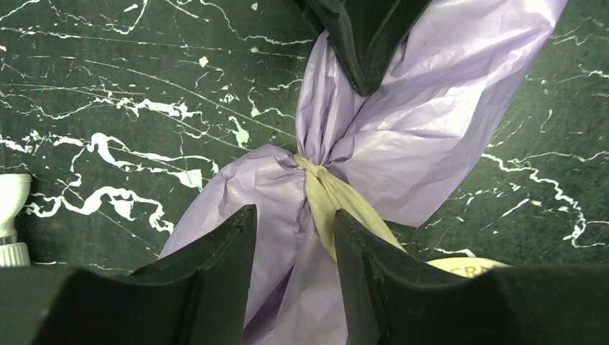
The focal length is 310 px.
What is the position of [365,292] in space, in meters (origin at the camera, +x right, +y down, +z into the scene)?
(0.017, 0.030, 0.079)

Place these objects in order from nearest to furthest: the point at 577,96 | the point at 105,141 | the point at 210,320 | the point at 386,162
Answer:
the point at 210,320
the point at 386,162
the point at 577,96
the point at 105,141

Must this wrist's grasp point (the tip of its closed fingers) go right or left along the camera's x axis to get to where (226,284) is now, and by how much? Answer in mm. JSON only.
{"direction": "left", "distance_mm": 18}

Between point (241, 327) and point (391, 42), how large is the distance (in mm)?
142

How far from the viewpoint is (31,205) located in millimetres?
248

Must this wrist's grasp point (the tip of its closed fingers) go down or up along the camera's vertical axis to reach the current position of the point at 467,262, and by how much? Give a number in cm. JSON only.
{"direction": "down", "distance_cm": 3.7}

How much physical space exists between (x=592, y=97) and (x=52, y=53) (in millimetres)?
354

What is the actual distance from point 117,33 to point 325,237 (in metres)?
0.202

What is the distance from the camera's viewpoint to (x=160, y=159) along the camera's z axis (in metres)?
0.222

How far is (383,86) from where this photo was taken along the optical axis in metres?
0.169

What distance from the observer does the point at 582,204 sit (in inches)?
7.02

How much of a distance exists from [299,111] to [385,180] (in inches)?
2.21

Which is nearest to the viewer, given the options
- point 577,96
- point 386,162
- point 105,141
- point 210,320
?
point 210,320

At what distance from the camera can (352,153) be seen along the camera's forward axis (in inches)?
5.95

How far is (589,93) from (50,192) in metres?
0.371

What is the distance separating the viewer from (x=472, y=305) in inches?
1.47

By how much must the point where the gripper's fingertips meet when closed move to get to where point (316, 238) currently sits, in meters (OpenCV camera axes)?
(0.011, 0.014, 0.009)

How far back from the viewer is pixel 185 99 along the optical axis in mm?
213

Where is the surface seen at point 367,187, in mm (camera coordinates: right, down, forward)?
(35, 6, 158)

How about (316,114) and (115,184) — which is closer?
(316,114)

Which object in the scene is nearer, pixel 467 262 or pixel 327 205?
pixel 327 205

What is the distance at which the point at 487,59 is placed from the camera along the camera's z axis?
0.469 feet

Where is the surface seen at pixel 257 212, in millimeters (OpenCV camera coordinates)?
(-22, 20, 165)

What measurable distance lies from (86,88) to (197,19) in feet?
0.326

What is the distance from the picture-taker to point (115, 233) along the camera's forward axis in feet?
0.778

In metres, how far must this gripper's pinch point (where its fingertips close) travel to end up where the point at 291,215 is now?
0.012

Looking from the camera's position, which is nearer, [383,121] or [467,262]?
[383,121]
